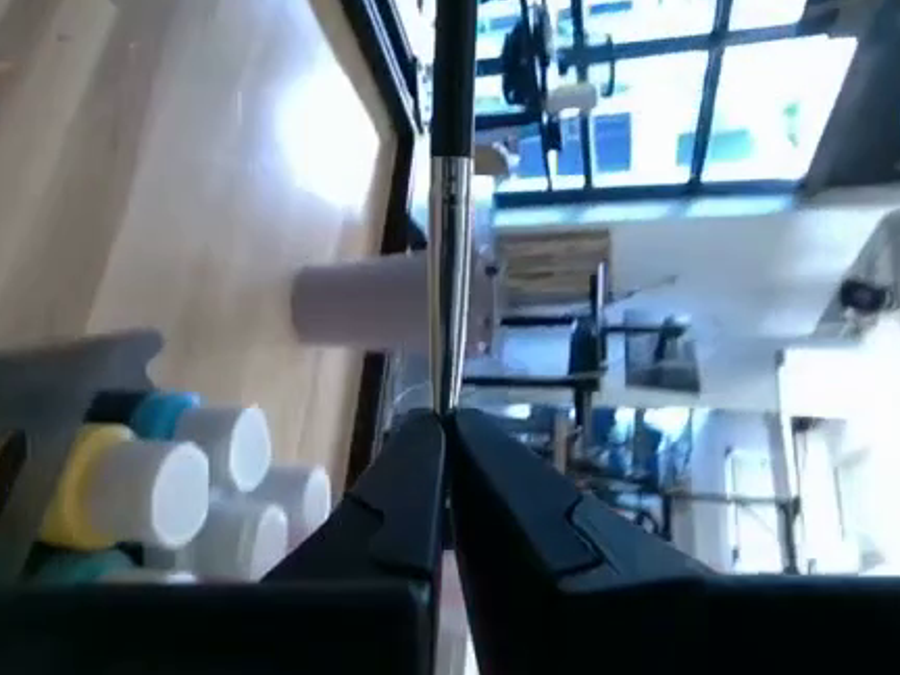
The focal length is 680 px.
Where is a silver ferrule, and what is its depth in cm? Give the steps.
Location: (451, 169)
Opposite edges: (445, 411), (451, 157)
Size in pixels = sqrt((451 - 445)^2 + (411 - 157)^2) = 254 px
Real size ≈ 3.8 cm
Depth = focal length * real size / size in pixels = 680 * 3.8 / 254 = 10.2 cm
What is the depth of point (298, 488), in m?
0.251
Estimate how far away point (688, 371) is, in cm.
329.8
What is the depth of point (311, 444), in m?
0.495
